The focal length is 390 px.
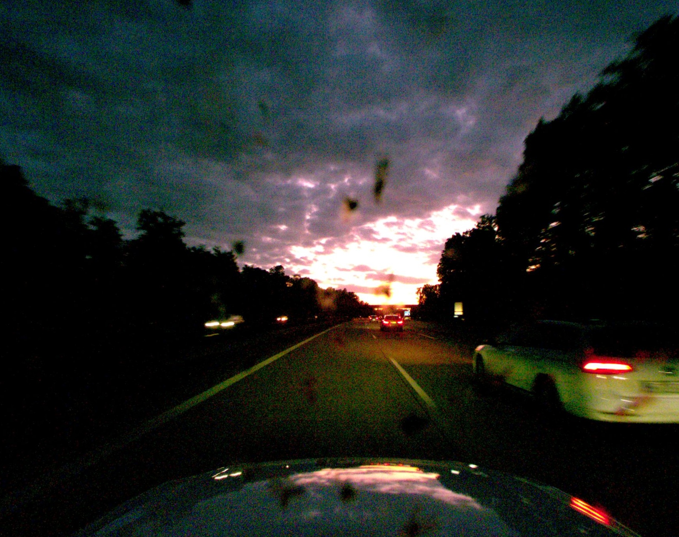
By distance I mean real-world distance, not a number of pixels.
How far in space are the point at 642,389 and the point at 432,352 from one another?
441 inches

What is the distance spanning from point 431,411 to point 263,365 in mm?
6675

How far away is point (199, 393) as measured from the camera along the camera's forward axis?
725 cm

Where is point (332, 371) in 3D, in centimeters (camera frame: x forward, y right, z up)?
(982, -19, -265)

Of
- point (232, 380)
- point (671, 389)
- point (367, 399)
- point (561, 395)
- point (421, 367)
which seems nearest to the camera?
point (671, 389)

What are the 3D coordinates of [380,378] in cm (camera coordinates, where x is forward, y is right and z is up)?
(869, 94, -250)

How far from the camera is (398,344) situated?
18541mm

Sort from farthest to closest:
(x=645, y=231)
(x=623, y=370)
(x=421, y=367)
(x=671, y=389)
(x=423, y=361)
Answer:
(x=645, y=231), (x=423, y=361), (x=421, y=367), (x=623, y=370), (x=671, y=389)

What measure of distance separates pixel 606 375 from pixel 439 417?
2.20 m

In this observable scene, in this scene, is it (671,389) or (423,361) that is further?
(423,361)

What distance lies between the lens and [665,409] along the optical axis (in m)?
3.29

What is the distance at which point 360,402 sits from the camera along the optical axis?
249 inches

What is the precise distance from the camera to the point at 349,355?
13855 millimetres

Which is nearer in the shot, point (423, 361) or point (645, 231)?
point (423, 361)

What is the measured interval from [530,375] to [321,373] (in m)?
5.33

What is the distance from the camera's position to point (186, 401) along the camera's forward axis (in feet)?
21.4

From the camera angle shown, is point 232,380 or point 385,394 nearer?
point 385,394

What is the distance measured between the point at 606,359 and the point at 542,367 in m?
1.22

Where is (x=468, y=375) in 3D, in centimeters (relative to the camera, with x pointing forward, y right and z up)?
(895, 307, -252)

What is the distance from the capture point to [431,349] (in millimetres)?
15663

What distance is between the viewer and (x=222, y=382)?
8421 millimetres

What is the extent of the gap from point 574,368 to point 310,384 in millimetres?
5089

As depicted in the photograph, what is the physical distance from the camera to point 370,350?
50.8 feet
